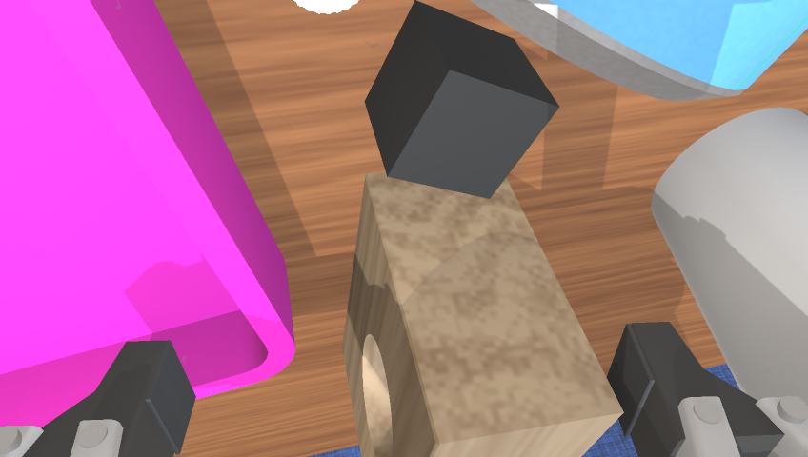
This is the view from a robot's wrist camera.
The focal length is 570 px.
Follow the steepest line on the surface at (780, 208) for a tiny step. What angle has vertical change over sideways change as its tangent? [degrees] about 83 deg
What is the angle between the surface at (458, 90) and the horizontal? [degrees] about 0 deg
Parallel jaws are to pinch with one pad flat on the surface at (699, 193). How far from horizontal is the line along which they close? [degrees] about 7 deg
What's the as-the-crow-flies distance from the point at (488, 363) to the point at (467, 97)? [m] about 0.053 m
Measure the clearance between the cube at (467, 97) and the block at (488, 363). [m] about 0.015 m
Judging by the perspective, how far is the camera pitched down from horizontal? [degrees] about 40 deg
